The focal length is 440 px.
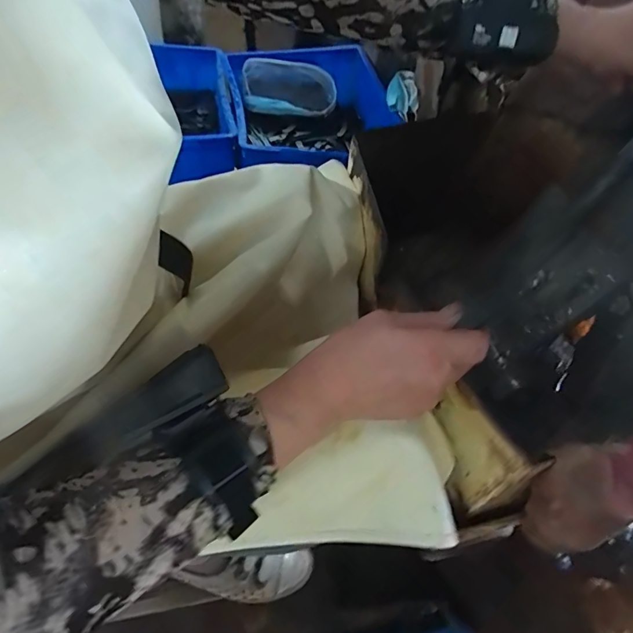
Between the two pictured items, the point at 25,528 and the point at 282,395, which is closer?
the point at 25,528

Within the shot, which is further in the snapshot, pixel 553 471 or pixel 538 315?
pixel 538 315

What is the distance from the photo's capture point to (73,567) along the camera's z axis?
0.205 meters

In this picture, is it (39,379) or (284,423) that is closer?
(39,379)

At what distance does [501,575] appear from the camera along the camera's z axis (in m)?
0.755

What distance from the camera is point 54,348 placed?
19.5cm

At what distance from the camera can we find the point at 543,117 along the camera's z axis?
20.30 inches

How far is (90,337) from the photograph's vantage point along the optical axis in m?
0.213

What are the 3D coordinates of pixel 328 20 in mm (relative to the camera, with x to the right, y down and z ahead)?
(9, -223, 333)

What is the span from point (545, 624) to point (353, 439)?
0.622 m

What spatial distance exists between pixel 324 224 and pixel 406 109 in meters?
0.406

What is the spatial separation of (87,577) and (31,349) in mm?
111

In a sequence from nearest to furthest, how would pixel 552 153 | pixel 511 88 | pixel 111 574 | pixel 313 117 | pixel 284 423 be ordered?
pixel 111 574 < pixel 284 423 < pixel 552 153 < pixel 511 88 < pixel 313 117

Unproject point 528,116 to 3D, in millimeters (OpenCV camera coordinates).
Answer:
(255, -241, 532)

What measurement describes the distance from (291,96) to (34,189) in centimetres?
88.3

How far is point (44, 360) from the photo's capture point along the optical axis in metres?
0.192

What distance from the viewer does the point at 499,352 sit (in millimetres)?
561

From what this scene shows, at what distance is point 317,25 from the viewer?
33.7 cm

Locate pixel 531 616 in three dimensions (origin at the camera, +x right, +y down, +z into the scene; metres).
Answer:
(0.341, 0.475, 0.700)

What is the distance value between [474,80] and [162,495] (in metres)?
0.703

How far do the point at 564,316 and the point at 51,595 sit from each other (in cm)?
52.2

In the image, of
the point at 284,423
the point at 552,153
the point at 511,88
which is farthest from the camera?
the point at 511,88

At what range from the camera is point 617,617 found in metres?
0.518
